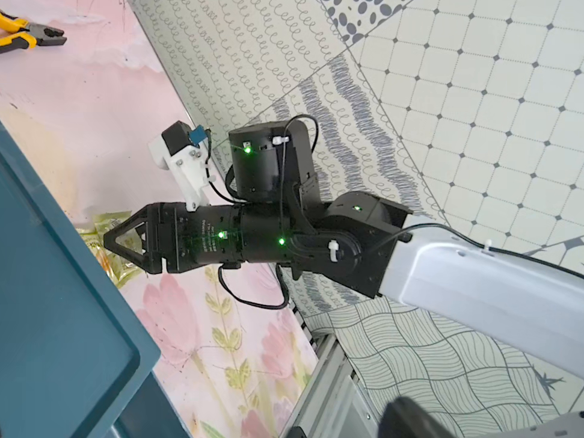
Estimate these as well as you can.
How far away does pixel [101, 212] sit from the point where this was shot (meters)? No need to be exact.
0.46 meters
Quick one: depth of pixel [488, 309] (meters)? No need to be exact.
0.34 meters
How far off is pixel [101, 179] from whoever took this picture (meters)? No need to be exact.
0.48 meters
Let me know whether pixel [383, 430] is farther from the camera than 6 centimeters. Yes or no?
yes
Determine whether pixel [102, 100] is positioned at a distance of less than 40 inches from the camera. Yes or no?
yes
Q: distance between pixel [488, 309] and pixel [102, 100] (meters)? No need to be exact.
0.49 meters
